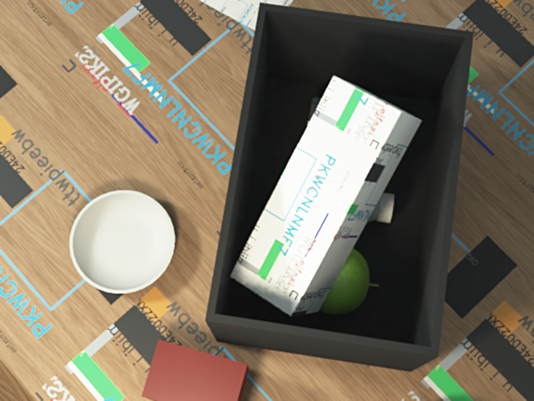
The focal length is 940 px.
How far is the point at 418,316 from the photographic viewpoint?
2.990 feet

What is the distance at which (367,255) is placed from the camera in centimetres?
99.0

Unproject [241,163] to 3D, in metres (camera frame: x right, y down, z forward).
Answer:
(-0.023, -0.034, 0.859)

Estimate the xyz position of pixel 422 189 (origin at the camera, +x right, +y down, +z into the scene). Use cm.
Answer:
(16.6, -1.2, 100.7)

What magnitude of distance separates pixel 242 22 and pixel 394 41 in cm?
22.3

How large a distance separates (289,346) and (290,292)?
0.074m

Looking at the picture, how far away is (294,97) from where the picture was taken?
3.394ft

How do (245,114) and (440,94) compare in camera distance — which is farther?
(440,94)

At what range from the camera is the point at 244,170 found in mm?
901

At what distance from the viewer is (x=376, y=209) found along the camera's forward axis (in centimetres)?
96.3

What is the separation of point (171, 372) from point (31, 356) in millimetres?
163

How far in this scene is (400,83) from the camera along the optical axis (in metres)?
0.997

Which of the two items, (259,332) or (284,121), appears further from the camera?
(284,121)

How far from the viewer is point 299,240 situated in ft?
2.794

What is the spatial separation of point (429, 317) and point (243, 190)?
22.2cm

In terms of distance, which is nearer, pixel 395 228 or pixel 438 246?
pixel 438 246

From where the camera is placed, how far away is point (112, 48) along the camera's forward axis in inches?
41.49
